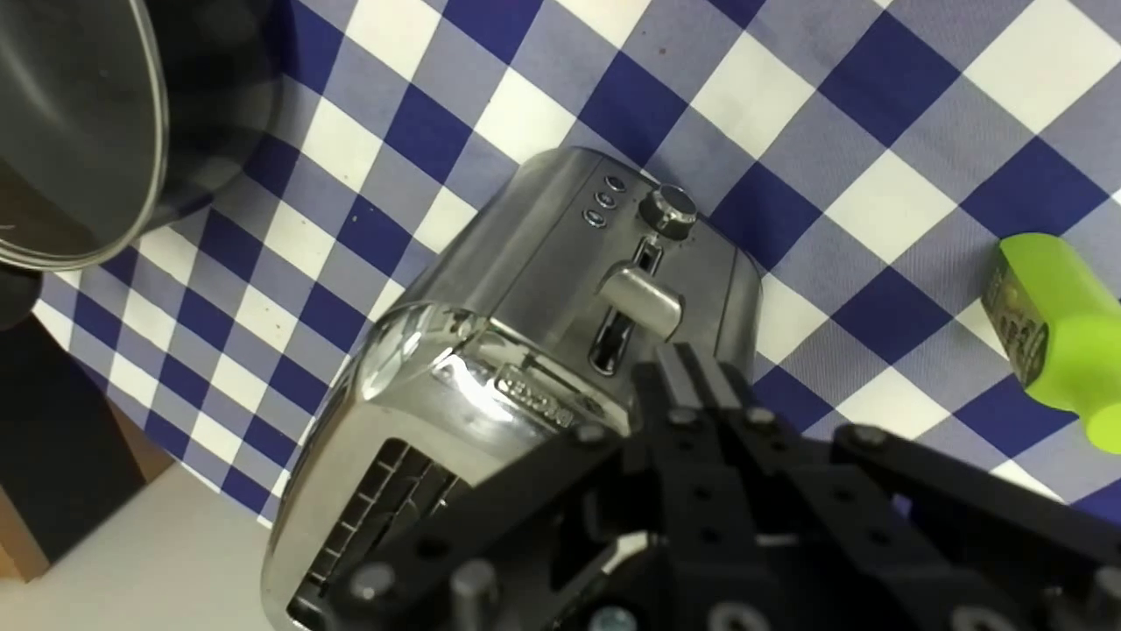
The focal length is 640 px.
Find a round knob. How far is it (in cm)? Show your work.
Location: (667, 209)
Edges: (651, 192), (689, 230)
Apparent span = √((689 − 651)² + (230 − 192)²) = 54 px
Physical span ≈ 2.4 cm
Depth = focal length × physical span ÷ apparent span = 640 × 2.4 ÷ 54 = 28.4 cm
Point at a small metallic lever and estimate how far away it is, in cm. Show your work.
Location: (644, 301)
Edges: (607, 273), (679, 324)
Apparent span = √((679 − 607)² + (324 − 273)²) = 88 px
Physical span ≈ 3.2 cm
Depth = focal length × physical span ÷ apparent span = 640 × 3.2 ÷ 88 = 23.3 cm
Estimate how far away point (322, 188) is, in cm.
41.0
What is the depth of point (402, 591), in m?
0.083
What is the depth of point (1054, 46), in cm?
26.7
